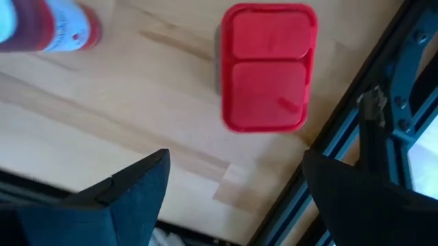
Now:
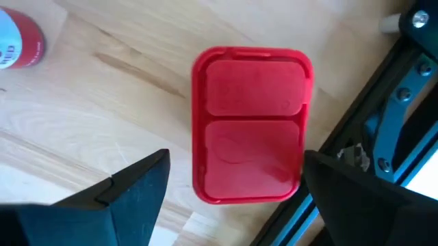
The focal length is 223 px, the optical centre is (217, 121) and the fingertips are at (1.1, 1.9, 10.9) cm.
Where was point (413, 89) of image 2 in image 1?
[428, 29]
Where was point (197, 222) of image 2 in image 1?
[234, 172]
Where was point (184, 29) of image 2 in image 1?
[211, 0]
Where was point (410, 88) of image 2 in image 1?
[425, 29]
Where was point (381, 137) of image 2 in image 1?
[398, 76]
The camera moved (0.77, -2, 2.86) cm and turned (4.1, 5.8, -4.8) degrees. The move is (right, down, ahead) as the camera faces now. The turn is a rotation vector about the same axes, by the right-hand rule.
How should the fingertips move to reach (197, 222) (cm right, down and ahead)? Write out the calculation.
Match in image 1: (234, 172)
Lens distortion: small
With the camera's turn undone = (234, 172) rotated by (-4.1, -5.8, 4.8) degrees = (206, 189)
Shift in y = 189 - 222 = -33 px
Pixels from centre = 189 - 121 = 68 px
Depth = (focal length * move down - pixels from centre * move ahead) / shift = (223 * (-2) - 68 * 2.86) / (-33) = (-446 - 194.48) / (-33) = -640.48 / (-33) = 19.4 cm
Right of the camera = (x - centre x) * depth / focal length = (197 - 217) * 19.4 / 223 = -1.7 cm
Down from the camera = (y - centre y) * depth / focal length = (222 - 121) * 19.4 / 223 = 8.8 cm
From the fingertips = (right, down, depth) - fingertips = (-1.7, 8.8, 19.4) - (1.1, 1.9, 10.9) = (-2.8, 6.9, 8.5) cm
Between the fingers? no
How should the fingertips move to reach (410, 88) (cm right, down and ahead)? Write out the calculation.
Match in image 1: (425, 29)
Lens distortion: small
With the camera's turn undone = (425, 29) rotated by (-4.1, -5.8, 4.8) degrees = (388, 69)
Shift in x = 388 - 410 = -22 px
Pixels from centre = 388 - 217 = 171 px
Depth = (focal length * move right - pixels from centre * move ahead) / shift = (223 * 0.77 - 171 * 2.86) / (-22) = (171.71 - 489.06) / (-22) = -317.35 / (-22) = 14.4 cm
Right of the camera ≈ 12.6 cm
Down from the camera ≈ -2.2 cm
From the fingertips = (right, down, depth) - fingertips = (12.6, -2.2, 14.4) - (1.1, 1.9, 10.9) = (11.5, -4.1, 3.5) cm
Between the fingers? no
